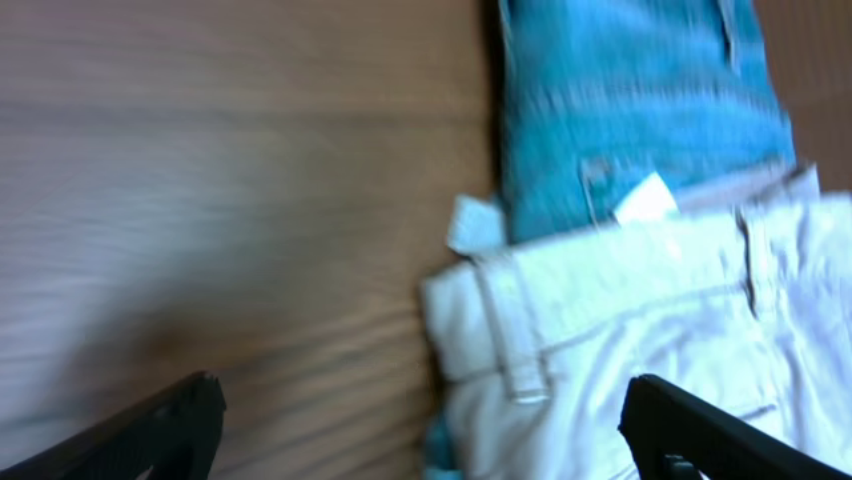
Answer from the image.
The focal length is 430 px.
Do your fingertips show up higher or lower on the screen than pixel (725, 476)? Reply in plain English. In the picture, the fingertips appear higher than pixel (725, 476).
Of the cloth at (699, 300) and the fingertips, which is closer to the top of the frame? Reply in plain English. The cloth at (699, 300) is closer to the top edge than the fingertips.
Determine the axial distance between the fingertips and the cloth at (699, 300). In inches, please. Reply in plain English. Around 3.4 inches forward.
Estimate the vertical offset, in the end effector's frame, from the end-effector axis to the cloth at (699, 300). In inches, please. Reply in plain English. It's 1.2 inches down.
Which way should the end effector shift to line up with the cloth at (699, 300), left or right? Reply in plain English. Pretty sure it's right.
